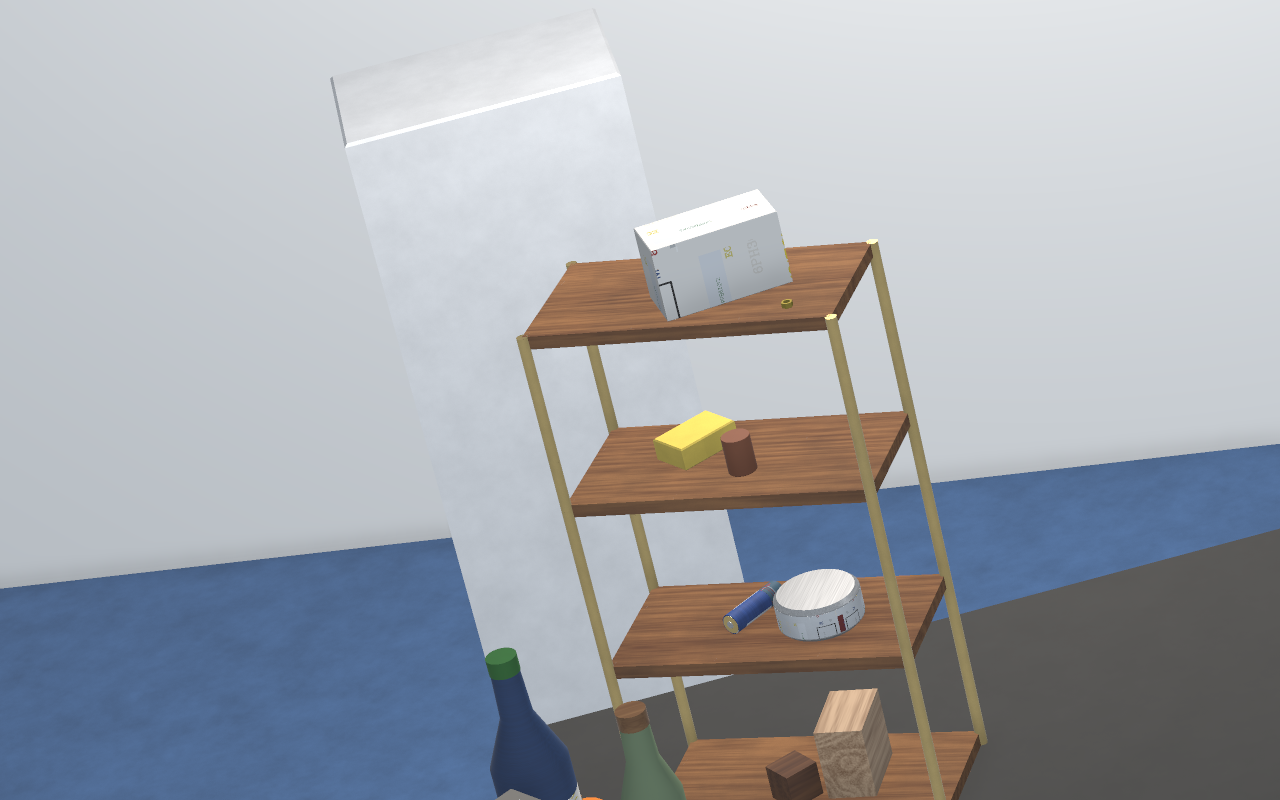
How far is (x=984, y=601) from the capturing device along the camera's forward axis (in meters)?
6.266

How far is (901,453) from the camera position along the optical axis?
6.608 meters

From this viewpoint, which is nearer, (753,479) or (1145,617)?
(753,479)

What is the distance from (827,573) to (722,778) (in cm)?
26.3

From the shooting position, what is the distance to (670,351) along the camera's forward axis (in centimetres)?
569.1

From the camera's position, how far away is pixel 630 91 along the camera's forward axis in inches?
252.06

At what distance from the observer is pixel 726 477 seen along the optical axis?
413.1 cm

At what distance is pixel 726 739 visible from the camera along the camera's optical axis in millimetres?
4419

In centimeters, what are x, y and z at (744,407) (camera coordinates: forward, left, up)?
(661.7, -15.7, -1.1)

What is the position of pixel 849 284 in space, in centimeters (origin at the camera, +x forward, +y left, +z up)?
(402.4, -19.2, 10.6)

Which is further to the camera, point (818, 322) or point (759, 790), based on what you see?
point (759, 790)

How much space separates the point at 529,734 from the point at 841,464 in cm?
38.5

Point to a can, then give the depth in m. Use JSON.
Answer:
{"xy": [819, 605], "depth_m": 4.174}

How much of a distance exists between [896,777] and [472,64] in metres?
1.664

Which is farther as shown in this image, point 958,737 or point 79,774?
point 79,774

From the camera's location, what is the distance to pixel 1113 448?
6541 millimetres

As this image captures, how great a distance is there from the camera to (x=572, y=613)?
5.828 m

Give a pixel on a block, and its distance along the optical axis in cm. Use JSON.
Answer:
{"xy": [794, 778], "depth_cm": 426.1}

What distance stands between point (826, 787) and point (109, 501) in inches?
111.15
